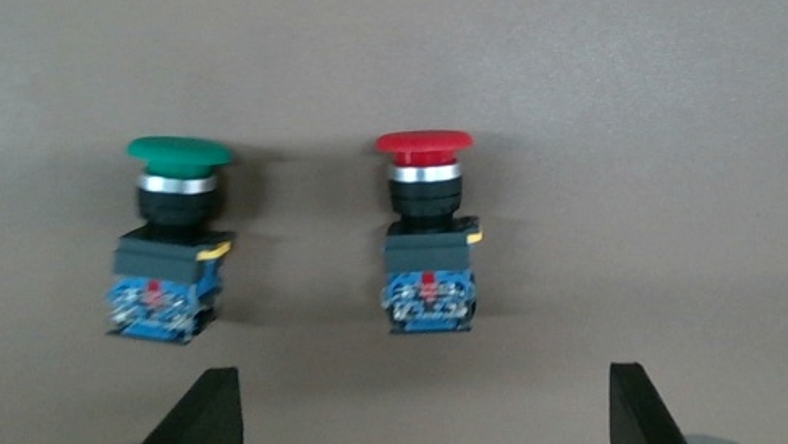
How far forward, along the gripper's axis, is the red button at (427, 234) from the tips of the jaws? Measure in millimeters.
89 millimeters
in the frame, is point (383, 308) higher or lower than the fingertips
higher
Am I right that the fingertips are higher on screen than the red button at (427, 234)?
no
